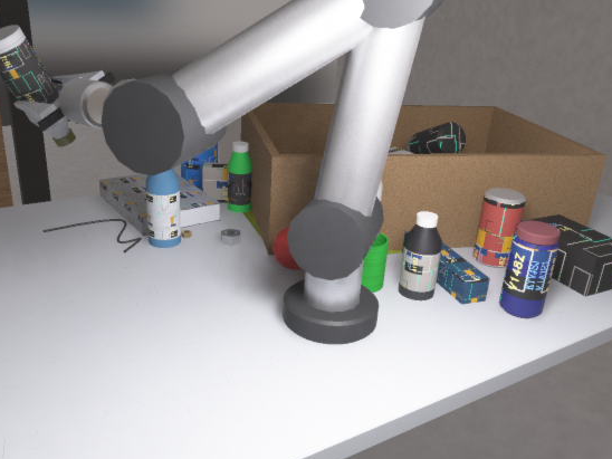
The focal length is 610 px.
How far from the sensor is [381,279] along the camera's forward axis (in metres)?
0.919

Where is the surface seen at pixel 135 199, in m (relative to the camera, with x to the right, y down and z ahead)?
(-0.313, -0.055, 1.119)

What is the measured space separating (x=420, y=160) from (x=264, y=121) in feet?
1.430

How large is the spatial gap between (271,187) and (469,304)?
353 millimetres

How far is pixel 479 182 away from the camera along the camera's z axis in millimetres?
1046

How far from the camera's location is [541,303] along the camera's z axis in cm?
86.2

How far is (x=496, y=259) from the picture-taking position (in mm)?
1013

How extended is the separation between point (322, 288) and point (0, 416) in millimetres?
389

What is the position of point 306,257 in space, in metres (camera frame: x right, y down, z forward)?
(0.001, 0.035, 0.753)

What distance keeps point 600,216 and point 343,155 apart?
0.819 metres

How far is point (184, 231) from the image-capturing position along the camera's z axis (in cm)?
106.6

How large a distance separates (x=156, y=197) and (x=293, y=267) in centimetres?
24.9

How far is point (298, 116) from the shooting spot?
133.0 cm

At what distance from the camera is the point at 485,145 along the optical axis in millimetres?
1457

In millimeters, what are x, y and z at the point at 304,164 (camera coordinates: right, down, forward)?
(-3, -102, 964)

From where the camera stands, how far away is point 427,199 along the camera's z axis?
3.402ft

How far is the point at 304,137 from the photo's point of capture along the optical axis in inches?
53.22

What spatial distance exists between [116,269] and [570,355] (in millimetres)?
672
